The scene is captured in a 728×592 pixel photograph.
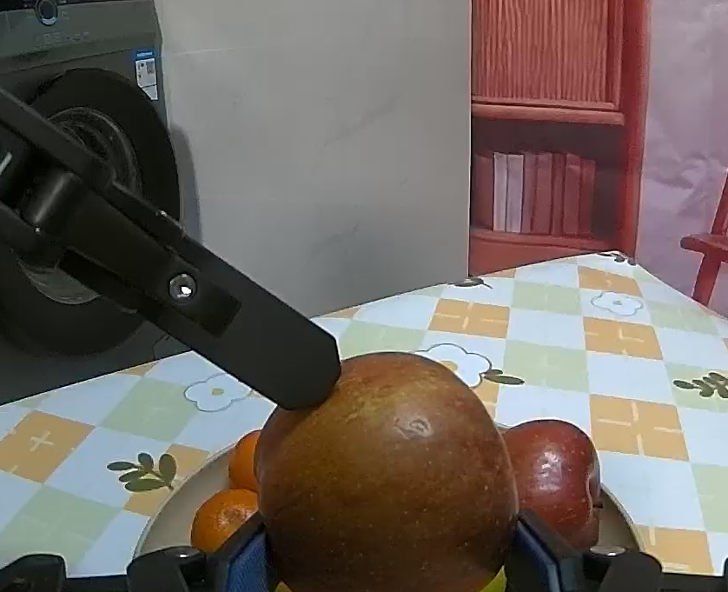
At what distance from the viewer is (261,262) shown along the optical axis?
51.34 inches

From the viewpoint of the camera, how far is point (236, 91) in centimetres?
117.5

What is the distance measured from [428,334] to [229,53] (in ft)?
2.995

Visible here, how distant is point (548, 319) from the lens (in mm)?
452

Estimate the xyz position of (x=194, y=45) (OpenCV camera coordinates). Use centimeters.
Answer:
(-32.9, -48.8, 116.1)

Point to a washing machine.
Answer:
[82, 136]

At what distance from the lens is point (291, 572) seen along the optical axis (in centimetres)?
11.5

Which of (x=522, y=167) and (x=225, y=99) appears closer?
(x=522, y=167)

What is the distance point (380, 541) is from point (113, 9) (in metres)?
1.164

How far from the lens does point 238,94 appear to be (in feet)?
3.855

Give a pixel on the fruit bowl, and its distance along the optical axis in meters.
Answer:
(174, 514), 0.244 meters

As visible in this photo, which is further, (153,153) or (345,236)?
(345,236)

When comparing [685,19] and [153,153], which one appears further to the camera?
[153,153]

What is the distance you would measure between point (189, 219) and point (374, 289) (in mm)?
416

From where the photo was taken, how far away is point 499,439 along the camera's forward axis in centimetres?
12.3

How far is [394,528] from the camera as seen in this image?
0.353 feet

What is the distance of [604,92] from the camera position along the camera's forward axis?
0.692 m

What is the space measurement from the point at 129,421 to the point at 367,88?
87.8 cm

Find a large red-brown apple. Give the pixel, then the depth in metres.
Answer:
[391, 492], 0.108 metres

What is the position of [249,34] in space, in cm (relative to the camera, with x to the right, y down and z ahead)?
(-21.3, -48.8, 112.5)
